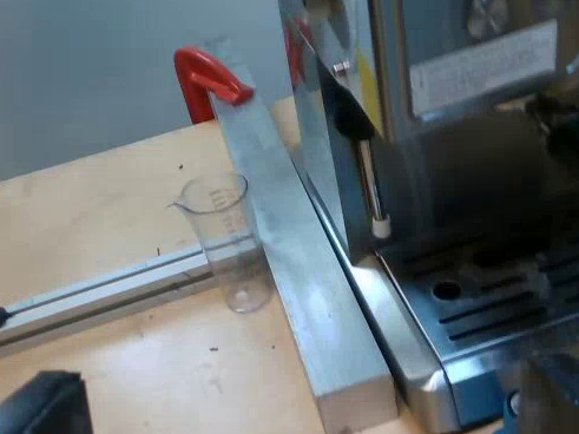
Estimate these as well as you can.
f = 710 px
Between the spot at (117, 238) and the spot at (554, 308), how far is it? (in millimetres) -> The vector from the spot at (554, 308) to the spot at (117, 238) has a length of 417 mm.
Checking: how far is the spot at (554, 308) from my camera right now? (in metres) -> The camera sees the spot at (554, 308) at a depth of 0.46 m.
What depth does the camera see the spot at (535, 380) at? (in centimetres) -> The camera sees the spot at (535, 380) at a depth of 11 cm.
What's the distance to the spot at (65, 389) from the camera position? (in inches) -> The spot at (65, 389) sits 4 in from the camera.
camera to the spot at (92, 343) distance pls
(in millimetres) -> In camera coordinates, the spot at (92, 343) has a depth of 591 mm.
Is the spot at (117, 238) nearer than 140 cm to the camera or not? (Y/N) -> Y.
